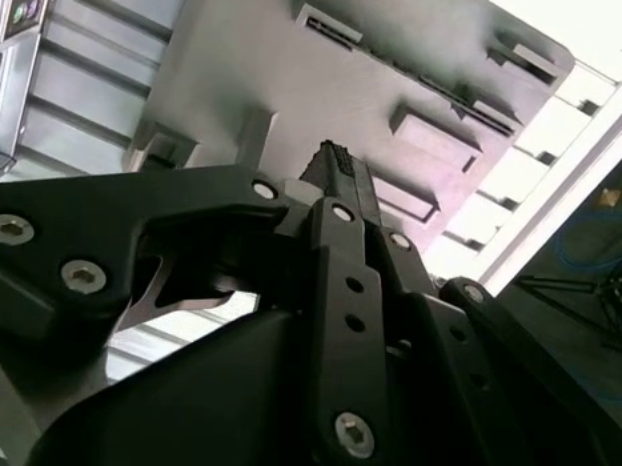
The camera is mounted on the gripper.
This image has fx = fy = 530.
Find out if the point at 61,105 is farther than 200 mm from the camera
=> Yes
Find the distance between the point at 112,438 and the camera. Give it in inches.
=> Approx. 2 in
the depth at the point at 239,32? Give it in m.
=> Approx. 0.30 m
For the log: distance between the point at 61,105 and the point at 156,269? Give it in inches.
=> Approx. 11 in
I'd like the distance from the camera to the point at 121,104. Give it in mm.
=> Approx. 332 mm
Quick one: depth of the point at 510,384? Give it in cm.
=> Approx. 11 cm
